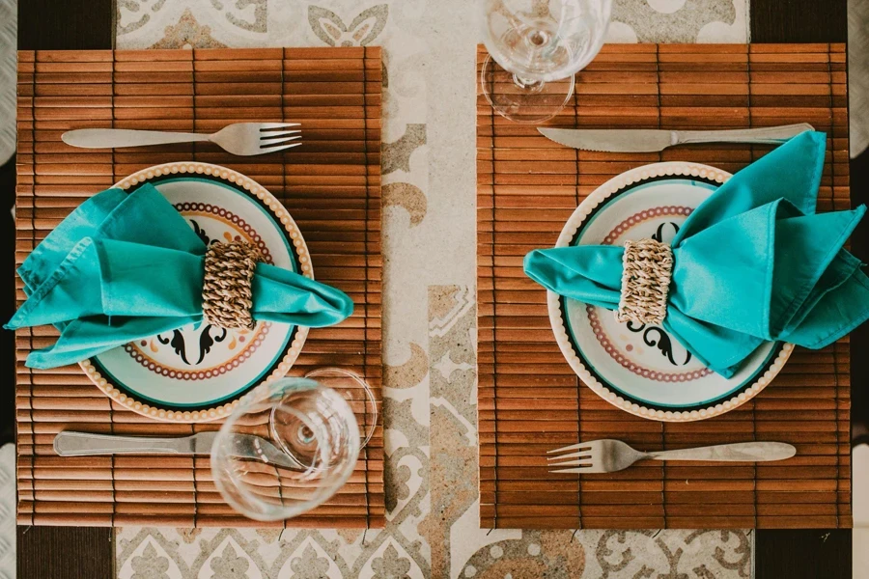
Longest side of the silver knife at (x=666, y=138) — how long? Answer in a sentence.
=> The real-world length of the silver knife at (x=666, y=138) comes to approximately 22.8 centimeters.
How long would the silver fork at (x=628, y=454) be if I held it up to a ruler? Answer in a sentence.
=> The span of the silver fork at (x=628, y=454) along its longest direction is 21.1 centimeters.
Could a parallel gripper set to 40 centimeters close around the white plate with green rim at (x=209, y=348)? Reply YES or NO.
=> YES
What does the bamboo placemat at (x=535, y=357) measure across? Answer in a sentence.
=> From the image, the width of the bamboo placemat at (x=535, y=357) is estimated at 31.8 centimeters.
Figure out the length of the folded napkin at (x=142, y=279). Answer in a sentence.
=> The longest visible dimension of the folded napkin at (x=142, y=279) is 26.1 centimeters.
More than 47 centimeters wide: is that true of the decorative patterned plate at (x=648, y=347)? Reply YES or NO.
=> NO
